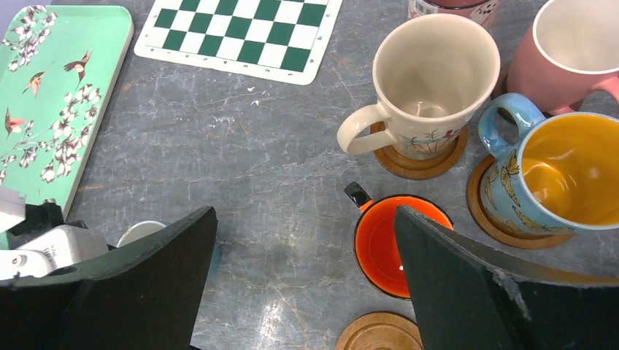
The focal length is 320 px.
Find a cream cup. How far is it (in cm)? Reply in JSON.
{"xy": [431, 80], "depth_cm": 32.4}
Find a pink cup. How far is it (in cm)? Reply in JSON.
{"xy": [577, 44], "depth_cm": 29.7}
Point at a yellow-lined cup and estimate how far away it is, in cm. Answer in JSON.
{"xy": [569, 171], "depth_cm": 29.6}
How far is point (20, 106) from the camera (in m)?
0.573
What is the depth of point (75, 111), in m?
0.532
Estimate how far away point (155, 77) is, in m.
0.507
